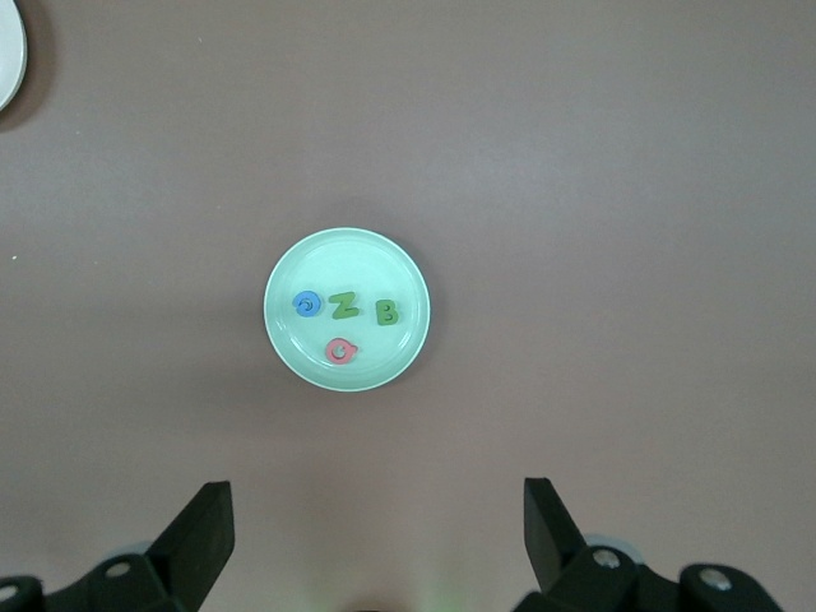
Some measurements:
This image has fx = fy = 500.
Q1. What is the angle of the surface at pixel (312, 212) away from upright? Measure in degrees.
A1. About 90 degrees

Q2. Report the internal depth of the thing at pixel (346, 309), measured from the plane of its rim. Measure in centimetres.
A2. About 2.2cm

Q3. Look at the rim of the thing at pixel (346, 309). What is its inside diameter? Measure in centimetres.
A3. About 18.7cm

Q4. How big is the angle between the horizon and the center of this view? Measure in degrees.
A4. About 81 degrees

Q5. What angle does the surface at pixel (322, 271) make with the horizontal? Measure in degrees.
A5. About 2 degrees

